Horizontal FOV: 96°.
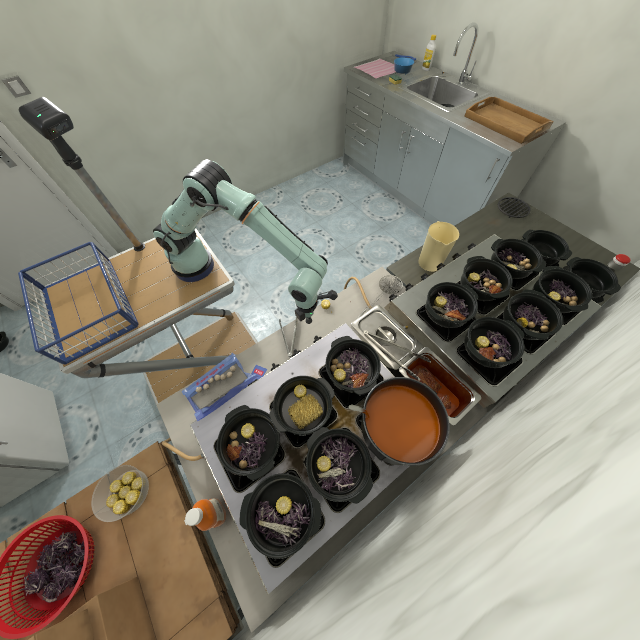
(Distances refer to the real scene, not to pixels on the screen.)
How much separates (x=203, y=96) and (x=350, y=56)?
144.5 centimetres

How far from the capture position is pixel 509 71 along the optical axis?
2.065m

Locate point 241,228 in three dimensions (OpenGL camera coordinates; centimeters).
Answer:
(-76.8, 89.5, -279.3)

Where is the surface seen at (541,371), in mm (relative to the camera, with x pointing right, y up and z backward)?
(847, -197, -1091)

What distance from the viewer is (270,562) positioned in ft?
2.611

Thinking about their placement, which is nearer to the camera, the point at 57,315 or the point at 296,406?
the point at 296,406

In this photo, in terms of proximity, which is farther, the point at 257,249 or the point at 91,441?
the point at 257,249

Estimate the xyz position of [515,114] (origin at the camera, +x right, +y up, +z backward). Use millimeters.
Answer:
(1374, 1445, -2007)

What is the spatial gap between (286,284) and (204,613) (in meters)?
1.959

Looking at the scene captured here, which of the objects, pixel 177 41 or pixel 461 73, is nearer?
pixel 177 41

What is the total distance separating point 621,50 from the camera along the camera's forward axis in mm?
1612

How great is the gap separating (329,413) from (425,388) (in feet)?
1.002

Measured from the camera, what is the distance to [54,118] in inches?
32.61

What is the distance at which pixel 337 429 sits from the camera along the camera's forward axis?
87.8 centimetres

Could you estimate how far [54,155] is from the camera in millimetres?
1926

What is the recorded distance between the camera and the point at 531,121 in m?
1.953

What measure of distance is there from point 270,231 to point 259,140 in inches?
95.38

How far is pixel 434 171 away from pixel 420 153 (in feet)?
0.638

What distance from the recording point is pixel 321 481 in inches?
33.54

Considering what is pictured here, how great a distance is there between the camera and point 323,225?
2.789 metres

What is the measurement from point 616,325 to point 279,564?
3.946 ft

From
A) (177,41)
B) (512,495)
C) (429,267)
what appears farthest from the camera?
(177,41)

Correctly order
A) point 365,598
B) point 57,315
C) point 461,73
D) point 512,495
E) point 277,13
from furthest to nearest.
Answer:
1. point 461,73
2. point 277,13
3. point 57,315
4. point 365,598
5. point 512,495
